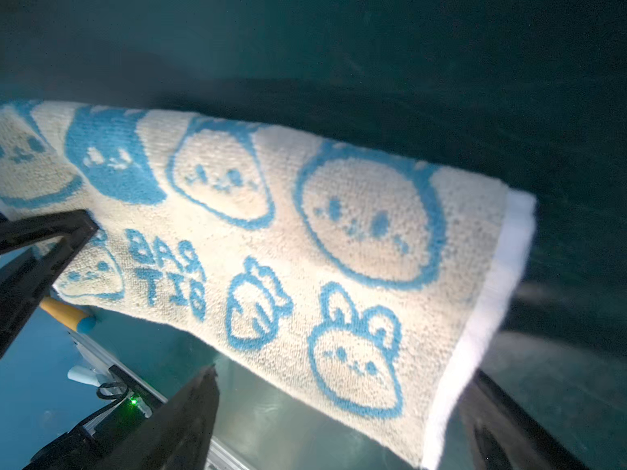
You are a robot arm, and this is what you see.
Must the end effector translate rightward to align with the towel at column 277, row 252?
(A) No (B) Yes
(A)
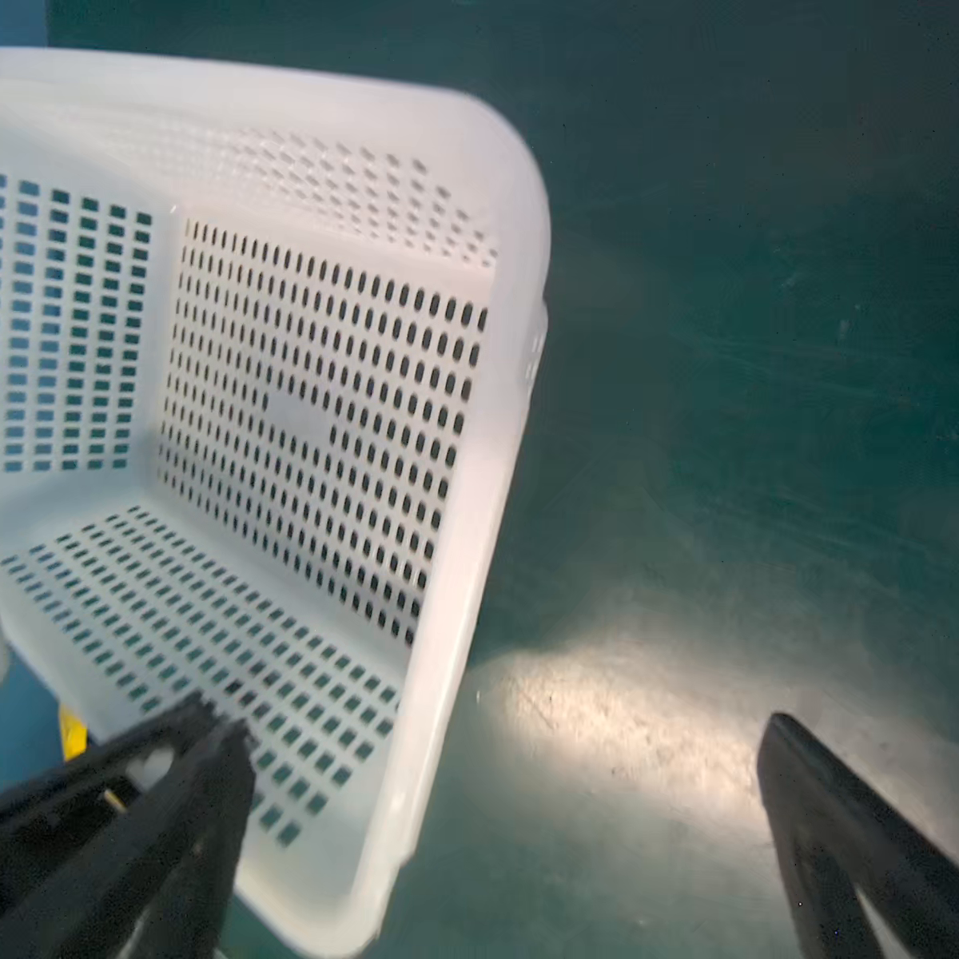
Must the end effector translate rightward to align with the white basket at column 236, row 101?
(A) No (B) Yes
(A)
